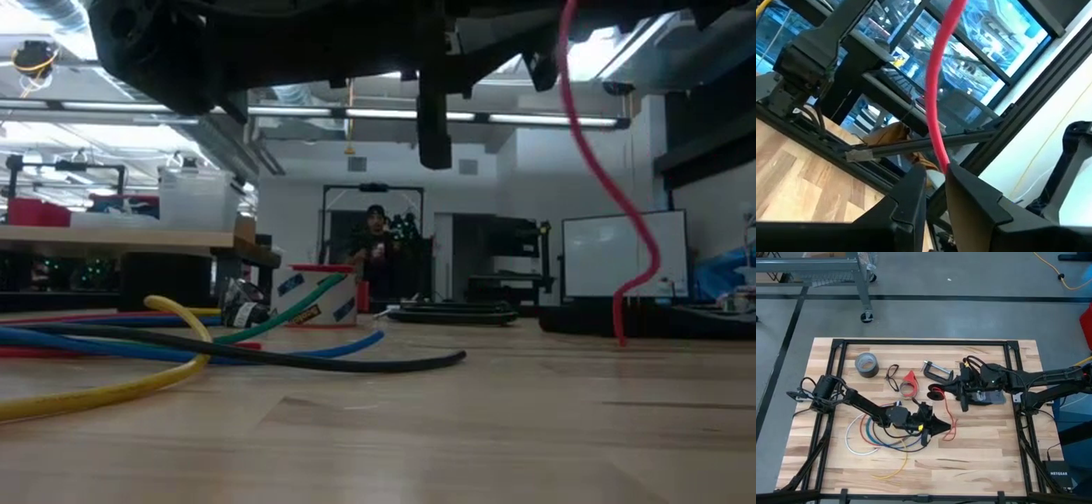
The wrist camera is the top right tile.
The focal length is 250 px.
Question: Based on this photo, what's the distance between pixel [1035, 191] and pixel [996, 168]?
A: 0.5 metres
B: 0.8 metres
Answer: A

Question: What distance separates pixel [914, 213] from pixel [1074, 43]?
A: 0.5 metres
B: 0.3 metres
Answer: A

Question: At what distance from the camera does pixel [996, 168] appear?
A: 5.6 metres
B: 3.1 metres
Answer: B

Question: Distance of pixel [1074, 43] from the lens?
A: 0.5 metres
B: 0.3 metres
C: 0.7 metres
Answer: A

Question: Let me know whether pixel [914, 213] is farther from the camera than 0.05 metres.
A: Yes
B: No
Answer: A

